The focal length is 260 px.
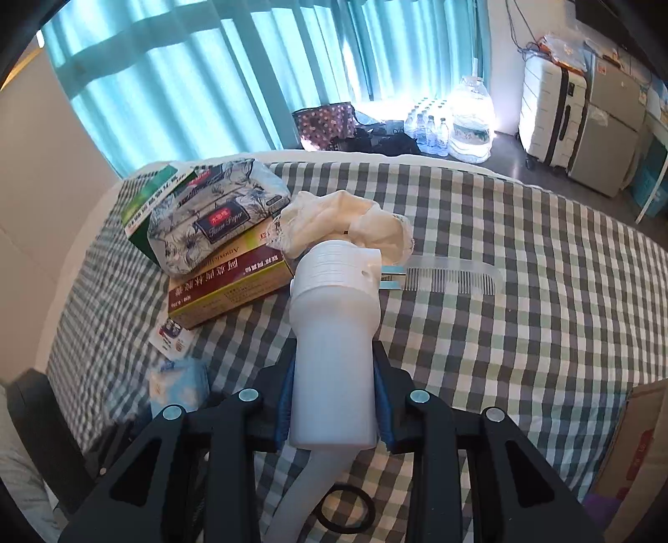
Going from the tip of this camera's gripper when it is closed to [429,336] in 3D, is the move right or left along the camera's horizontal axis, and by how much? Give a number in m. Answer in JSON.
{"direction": "right", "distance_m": 0.059}

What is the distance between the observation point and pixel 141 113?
49.9 cm

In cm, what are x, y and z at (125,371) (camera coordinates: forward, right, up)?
(19.2, -21.9, -9.7)

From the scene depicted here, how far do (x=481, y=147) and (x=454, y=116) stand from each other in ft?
0.66

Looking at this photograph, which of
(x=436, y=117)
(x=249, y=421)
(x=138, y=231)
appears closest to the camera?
(x=249, y=421)

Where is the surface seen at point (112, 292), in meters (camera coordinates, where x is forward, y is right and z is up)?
(0.262, -0.310, -0.018)

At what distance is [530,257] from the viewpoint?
0.492 feet

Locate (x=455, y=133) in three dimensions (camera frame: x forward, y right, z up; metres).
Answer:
(1.013, 0.599, 0.714)

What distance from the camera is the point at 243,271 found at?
16.9 cm

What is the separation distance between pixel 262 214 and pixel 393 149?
1196mm

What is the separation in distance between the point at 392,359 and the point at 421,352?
1.8 centimetres

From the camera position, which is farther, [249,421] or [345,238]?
[345,238]

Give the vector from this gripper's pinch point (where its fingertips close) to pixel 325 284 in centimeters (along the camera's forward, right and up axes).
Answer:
(-2.3, -0.4, 3.5)

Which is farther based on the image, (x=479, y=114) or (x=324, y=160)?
(x=479, y=114)

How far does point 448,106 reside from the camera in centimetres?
98.4

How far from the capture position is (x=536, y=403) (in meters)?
0.11

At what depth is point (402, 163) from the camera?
208mm

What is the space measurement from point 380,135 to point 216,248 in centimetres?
132.0

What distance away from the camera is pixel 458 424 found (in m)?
0.07

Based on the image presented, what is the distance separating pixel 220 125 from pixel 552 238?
994 millimetres

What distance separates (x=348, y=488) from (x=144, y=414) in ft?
0.61

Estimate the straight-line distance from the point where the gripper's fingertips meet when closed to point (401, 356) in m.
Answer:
0.05

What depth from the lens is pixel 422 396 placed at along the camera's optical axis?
0.244 feet

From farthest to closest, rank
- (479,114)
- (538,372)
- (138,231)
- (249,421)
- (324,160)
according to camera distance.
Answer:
(479,114) → (324,160) → (138,231) → (538,372) → (249,421)

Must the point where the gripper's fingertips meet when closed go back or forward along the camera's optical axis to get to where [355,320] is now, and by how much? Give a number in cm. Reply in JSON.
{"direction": "back", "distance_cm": 2.6}

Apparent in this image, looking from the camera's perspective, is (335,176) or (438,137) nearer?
(335,176)

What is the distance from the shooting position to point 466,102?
0.86 meters
